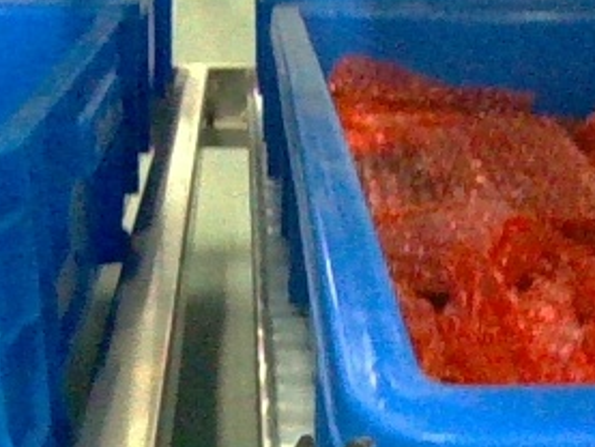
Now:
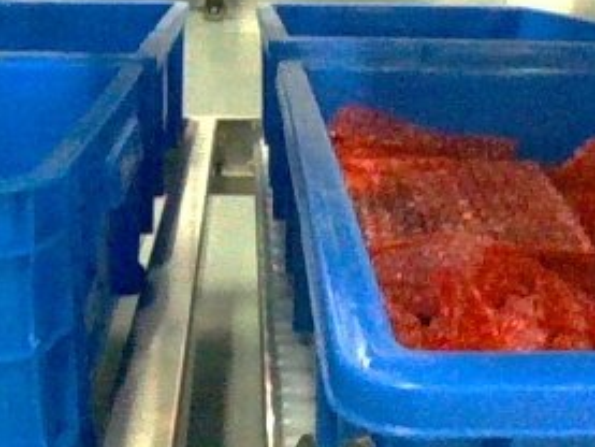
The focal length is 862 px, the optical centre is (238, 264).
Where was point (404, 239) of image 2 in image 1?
[412, 206]
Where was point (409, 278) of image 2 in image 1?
[418, 251]
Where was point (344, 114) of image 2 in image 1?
[345, 65]
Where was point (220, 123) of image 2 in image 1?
[211, 72]
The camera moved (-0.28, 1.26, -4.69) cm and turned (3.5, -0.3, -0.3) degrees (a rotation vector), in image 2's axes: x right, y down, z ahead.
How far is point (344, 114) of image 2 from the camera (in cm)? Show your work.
Same point in image 1: (345, 65)
Lens distortion: small
With the camera's turn undone = (345, 65) rotated by (-3.5, 0.3, 0.3) degrees = (349, 120)
Disparity in y = 120 - 114 = 6 px, too small to triangulate
Estimated depth ≈ 65.1 cm
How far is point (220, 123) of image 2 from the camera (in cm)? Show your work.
Same point in image 1: (211, 72)
Lens distortion: small
With the camera's turn undone = (211, 72) rotated by (-3.5, 0.3, 0.3) degrees = (217, 126)
Disparity in x = 217 - 220 = -3 px, too small to triangulate
Estimated depth ≈ 102.3 cm
